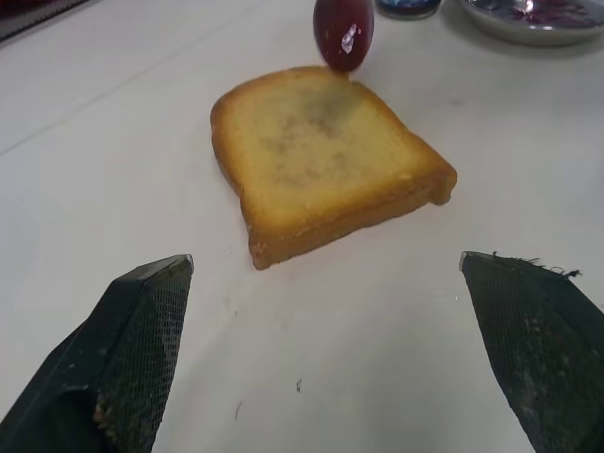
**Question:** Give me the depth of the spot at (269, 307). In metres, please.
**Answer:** Depth: 0.177 metres.

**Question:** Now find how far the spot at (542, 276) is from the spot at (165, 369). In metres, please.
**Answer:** Roughly 0.077 metres in a straight line.

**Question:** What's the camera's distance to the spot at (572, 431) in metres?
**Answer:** It's 0.063 metres away.

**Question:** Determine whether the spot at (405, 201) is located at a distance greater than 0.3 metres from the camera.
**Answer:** No.

